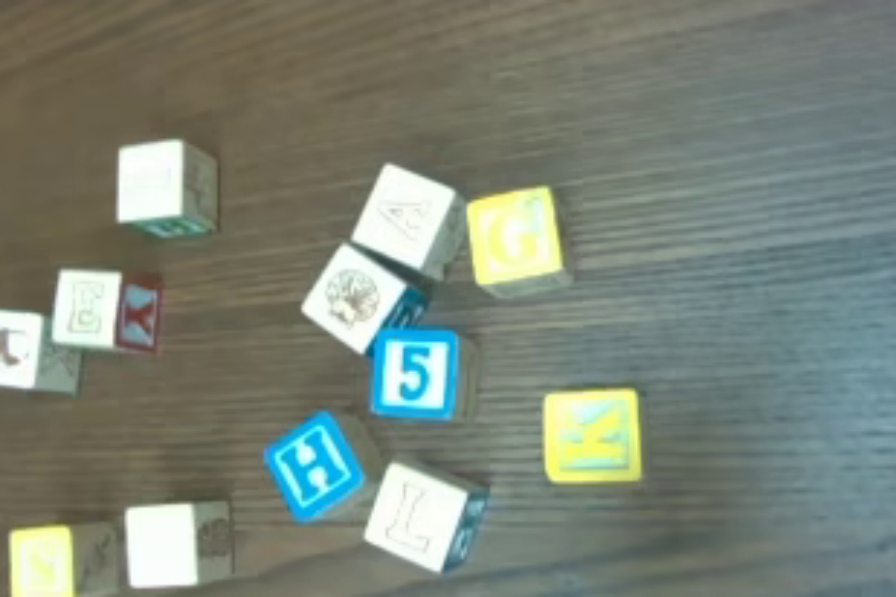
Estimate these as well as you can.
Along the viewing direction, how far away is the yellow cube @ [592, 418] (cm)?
It's about 30.4 centimetres away.
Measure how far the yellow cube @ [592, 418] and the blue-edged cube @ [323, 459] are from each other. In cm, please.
It's about 9.5 centimetres.
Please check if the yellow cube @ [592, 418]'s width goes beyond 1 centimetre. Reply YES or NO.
YES
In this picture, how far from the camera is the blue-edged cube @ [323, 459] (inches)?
About 13.2 inches from the camera.
